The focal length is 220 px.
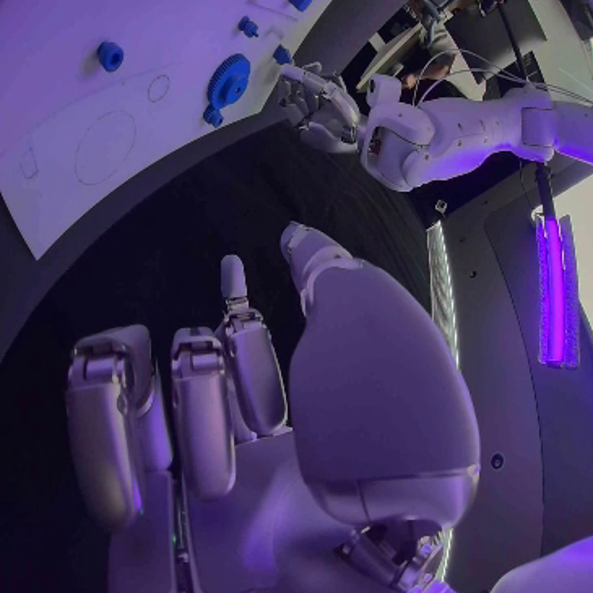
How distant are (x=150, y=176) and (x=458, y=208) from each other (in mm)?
3091

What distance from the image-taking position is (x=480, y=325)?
4.135ft

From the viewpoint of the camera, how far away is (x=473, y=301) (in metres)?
1.418

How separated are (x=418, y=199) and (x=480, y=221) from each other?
83.5 cm

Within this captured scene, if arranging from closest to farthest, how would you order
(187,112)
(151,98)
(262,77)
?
(151,98), (187,112), (262,77)

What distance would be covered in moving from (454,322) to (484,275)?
444 millimetres

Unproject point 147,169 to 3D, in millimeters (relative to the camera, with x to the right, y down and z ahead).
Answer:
(-196, -136, 231)

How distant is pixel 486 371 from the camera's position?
3.446 feet

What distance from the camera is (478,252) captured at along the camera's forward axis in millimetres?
1616

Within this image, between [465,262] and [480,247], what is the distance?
194 millimetres

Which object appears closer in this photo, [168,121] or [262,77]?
[168,121]

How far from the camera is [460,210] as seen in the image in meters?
2.175

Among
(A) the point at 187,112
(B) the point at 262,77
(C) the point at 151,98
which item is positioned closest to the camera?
(C) the point at 151,98

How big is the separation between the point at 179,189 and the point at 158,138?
13.0 cm

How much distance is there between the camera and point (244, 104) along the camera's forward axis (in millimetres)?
295

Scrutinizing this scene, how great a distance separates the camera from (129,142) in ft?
0.493

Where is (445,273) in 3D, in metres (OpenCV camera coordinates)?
(1.471, -0.190, 1.862)

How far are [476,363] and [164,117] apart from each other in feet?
5.667

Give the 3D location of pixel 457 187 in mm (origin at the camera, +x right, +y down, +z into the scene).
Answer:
(1975, -1088, 2151)

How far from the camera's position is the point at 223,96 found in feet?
0.684

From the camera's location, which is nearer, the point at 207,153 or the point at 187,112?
the point at 187,112

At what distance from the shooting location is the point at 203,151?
33.4 centimetres
